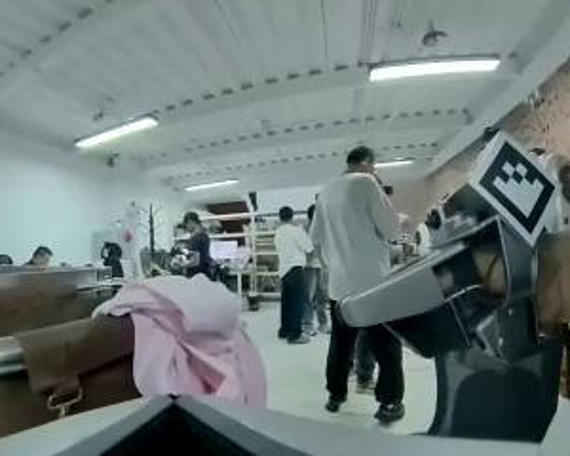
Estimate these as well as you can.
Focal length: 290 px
- pink garment pixel: column 185, row 339
- closer to viewer point column 219, row 143 vs point column 128, row 2: Point column 128, row 2
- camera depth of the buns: Not in view
